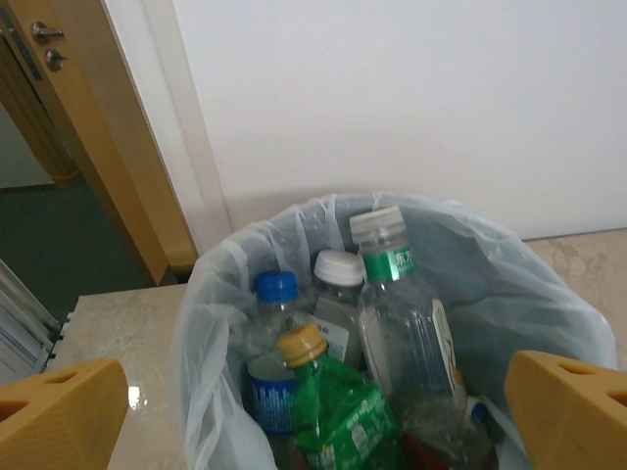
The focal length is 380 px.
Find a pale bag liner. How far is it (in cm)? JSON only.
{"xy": [211, 294], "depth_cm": 24.3}
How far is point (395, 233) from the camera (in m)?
0.277
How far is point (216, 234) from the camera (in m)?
0.576
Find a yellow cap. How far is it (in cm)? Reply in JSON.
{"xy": [303, 345], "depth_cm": 24.8}
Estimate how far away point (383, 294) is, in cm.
27.7
